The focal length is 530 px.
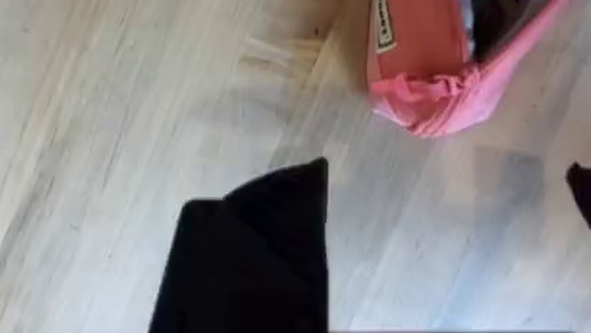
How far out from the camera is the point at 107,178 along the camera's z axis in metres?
0.352

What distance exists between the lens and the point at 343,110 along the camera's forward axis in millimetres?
338

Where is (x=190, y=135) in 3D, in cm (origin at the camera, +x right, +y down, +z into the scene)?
(-6.8, -2.0, 34.7)

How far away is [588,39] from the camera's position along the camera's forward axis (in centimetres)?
32.4

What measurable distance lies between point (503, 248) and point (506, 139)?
70 millimetres

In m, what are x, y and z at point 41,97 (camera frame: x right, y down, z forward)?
(-0.165, -0.045, 0.353)

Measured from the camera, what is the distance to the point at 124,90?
0.348 m

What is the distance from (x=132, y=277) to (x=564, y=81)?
1.009 feet

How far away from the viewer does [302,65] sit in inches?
13.34

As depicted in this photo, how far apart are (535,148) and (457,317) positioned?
0.396 ft

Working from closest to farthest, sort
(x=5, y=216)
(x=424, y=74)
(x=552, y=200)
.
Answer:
(x=424, y=74)
(x=552, y=200)
(x=5, y=216)

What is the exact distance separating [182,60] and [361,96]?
0.118 metres

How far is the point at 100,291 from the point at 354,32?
0.237 m

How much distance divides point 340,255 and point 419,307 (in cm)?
6.2

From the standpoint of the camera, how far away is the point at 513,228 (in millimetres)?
334

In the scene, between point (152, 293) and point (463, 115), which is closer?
point (463, 115)

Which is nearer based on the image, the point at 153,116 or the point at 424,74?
the point at 424,74

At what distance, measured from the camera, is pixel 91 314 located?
35.8cm

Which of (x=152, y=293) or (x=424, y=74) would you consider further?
(x=152, y=293)

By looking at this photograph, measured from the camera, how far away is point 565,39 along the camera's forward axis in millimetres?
325

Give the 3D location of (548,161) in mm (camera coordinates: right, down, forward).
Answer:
(163, -3, 330)

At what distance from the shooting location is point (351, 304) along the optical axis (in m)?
0.344

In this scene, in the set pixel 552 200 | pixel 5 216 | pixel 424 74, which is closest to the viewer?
pixel 424 74
